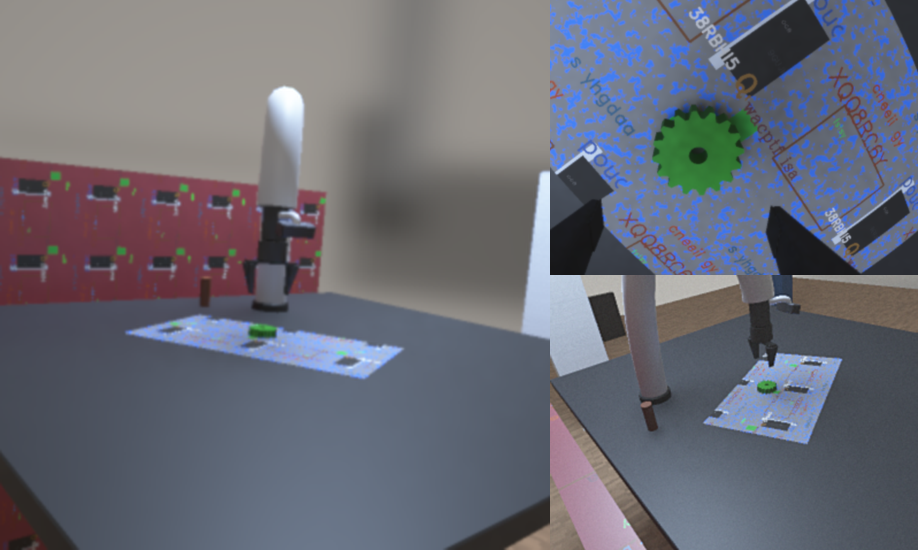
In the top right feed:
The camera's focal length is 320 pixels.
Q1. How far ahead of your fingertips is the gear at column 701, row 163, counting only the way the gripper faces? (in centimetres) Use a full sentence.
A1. The approach-axis offset between the TCP and the gear at column 701, row 163 is 6.4 centimeters.

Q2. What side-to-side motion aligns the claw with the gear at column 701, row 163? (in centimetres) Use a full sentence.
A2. Laterally, the gear at column 701, row 163 lies away from the gripper tips by 0.8 centimeters right.

